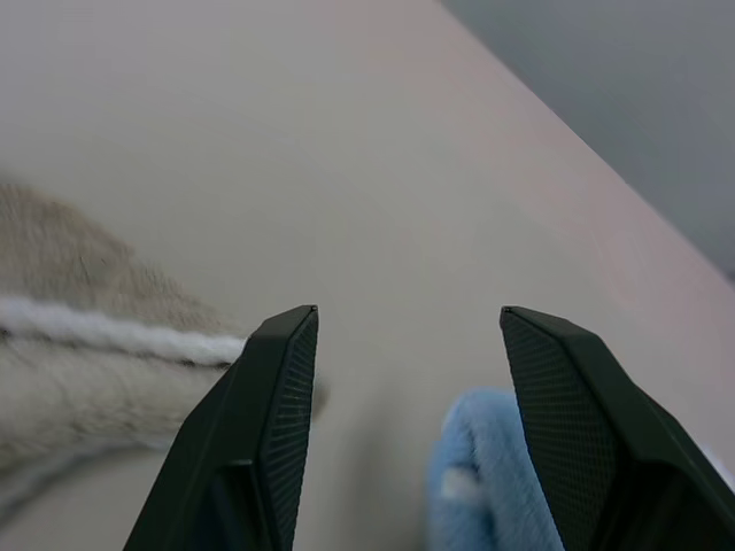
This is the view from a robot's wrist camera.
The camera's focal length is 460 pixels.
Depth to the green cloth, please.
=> not in frame
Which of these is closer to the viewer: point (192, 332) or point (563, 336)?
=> point (563, 336)
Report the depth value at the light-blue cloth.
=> 4.4 inches
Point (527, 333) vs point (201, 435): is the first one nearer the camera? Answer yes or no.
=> no
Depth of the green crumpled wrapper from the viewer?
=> not in frame
